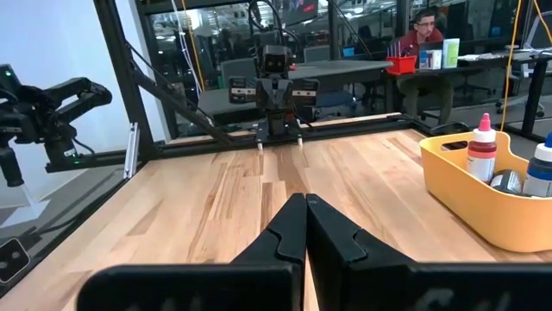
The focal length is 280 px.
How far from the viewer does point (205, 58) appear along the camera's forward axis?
12.560 feet

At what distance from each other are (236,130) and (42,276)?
64.5 centimetres

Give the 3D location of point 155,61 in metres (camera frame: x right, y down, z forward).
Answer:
(-1.736, -1.317, 3.848)

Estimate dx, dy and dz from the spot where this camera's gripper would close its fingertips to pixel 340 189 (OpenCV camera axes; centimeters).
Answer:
(9.2, 3.8, 37.2)

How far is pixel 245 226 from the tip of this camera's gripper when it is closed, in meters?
0.318

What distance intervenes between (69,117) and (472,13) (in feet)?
14.437

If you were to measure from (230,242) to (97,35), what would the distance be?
357.6 cm

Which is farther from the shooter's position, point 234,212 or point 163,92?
point 163,92

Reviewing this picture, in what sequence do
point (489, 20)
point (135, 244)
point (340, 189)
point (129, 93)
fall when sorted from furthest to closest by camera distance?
point (489, 20)
point (129, 93)
point (340, 189)
point (135, 244)

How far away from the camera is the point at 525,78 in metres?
2.797

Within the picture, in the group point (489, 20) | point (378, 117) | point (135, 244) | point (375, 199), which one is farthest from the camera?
point (489, 20)

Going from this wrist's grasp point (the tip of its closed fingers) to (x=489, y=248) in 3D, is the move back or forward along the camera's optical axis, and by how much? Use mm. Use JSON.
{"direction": "forward", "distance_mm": 211}

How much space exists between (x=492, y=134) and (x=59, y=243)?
0.659 metres

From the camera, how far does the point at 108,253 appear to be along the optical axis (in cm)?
38.2

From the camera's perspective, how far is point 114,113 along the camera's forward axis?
9.835ft

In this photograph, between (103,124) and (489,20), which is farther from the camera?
(489,20)

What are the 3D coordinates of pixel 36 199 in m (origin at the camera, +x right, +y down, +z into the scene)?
(-2.026, 0.359, 2.287)

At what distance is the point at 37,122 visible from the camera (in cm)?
69.2

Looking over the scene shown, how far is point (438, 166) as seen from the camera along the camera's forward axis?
39.0 centimetres

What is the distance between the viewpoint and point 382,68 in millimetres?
1120

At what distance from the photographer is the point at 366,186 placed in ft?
1.589

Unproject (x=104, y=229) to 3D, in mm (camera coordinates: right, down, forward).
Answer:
(-280, 115, 439)

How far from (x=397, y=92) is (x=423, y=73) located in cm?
68.9

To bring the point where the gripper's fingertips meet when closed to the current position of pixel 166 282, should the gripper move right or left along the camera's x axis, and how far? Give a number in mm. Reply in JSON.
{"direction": "left", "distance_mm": 25}

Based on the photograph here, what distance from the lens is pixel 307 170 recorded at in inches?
22.32

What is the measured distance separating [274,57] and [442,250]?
17.03 inches

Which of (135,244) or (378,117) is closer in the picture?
(135,244)
